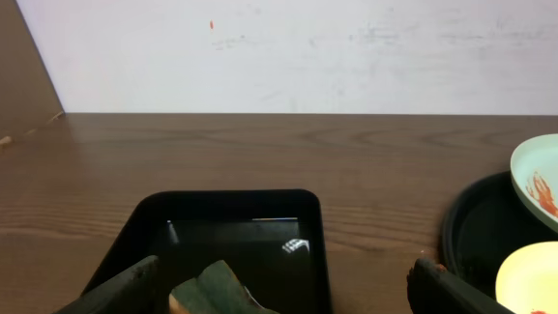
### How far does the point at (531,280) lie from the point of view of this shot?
25.4 cm, roughly.

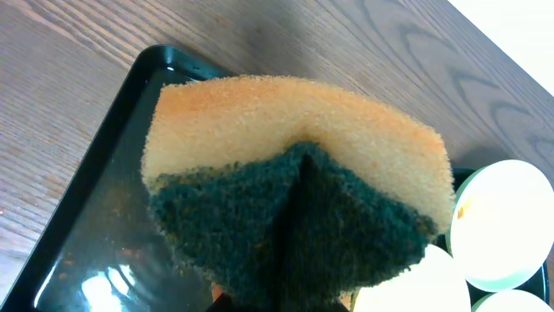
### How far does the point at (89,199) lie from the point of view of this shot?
25.5 cm, roughly.

